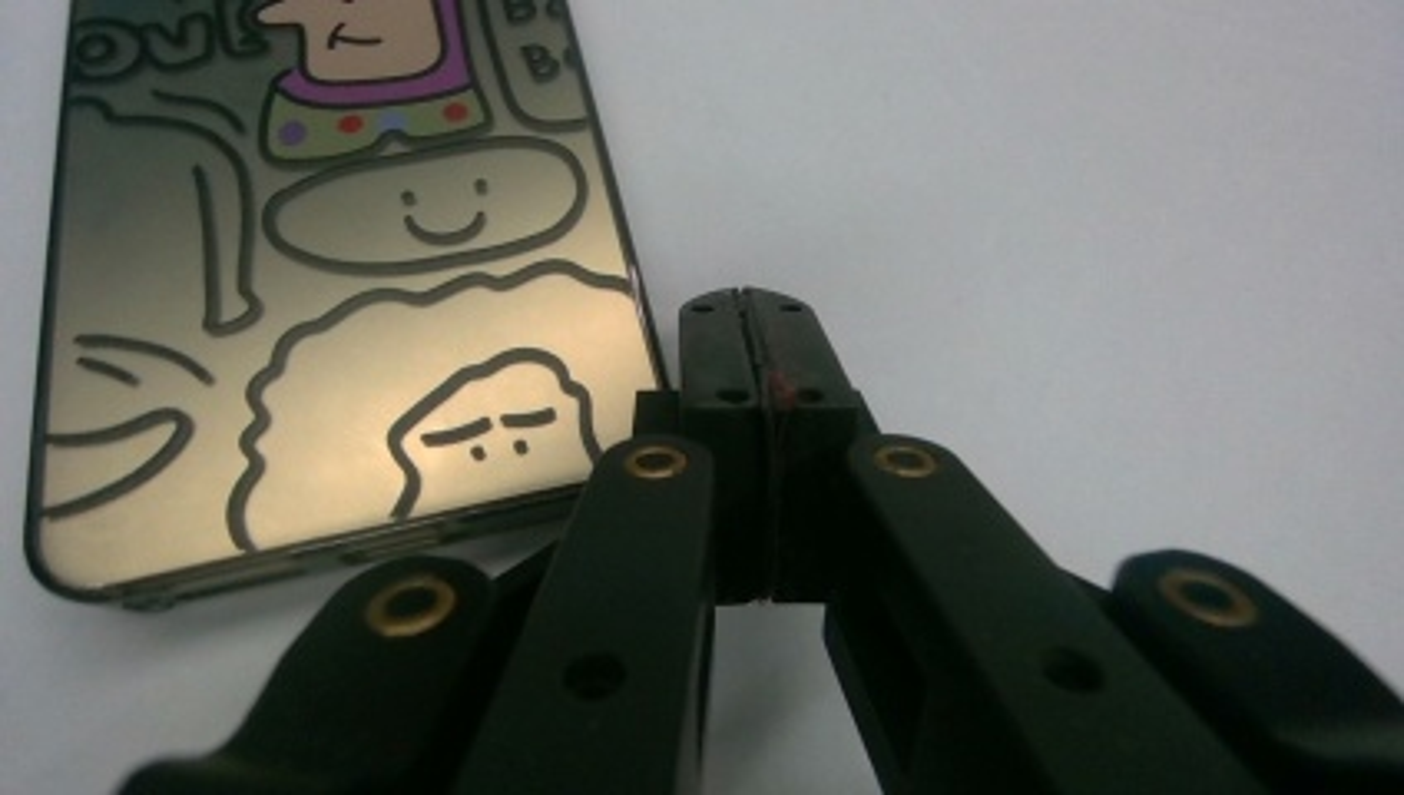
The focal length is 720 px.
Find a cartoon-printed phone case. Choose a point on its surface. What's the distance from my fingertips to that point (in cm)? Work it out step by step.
Where the fingertips would meet: pixel (734, 366), depth ~ 10.8 cm
Cartoon-printed phone case: pixel (352, 356), depth ~ 9.9 cm
Forward = object depth - fingertip depth = 9.9 - 10.8 = -0.9 cm
Right of the fingertips ~ -5.3 cm
Down from the fingertips ~ -0.1 cm
Distance = sqrt(forward**2 + right**2 + down**2) = sqrt((-0.9)**2 + (-5.3)**2 + (-0.1)**2) = 5.4 cm
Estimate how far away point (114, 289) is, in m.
0.099
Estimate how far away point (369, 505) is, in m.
0.091
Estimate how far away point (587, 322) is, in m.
0.104
